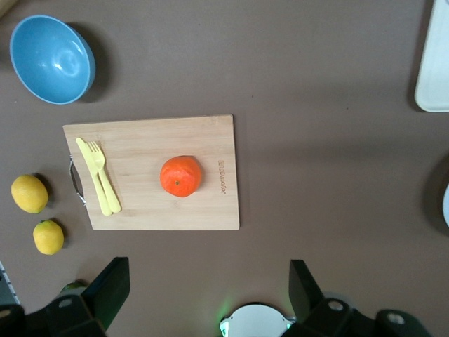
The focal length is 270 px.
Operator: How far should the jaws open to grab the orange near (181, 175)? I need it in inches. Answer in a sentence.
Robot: I'd say 2.9 in.
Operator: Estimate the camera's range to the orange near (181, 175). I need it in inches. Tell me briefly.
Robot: Approximately 18.6 in.
